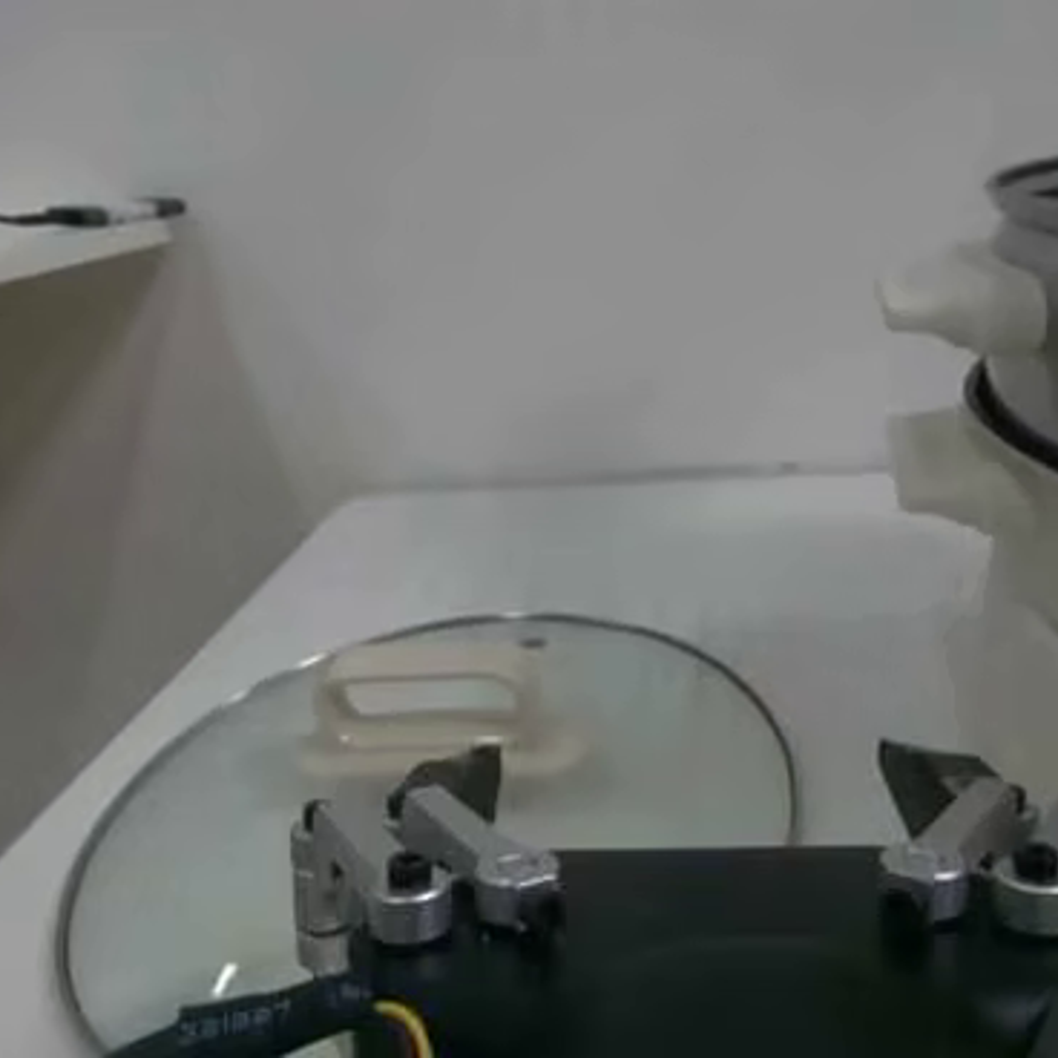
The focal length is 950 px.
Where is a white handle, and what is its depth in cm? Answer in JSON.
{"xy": [958, 487], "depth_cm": 30.5}
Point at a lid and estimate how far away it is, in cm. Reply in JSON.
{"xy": [645, 748], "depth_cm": 41.0}
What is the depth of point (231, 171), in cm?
63.6
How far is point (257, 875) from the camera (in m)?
0.359
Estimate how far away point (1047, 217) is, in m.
0.260
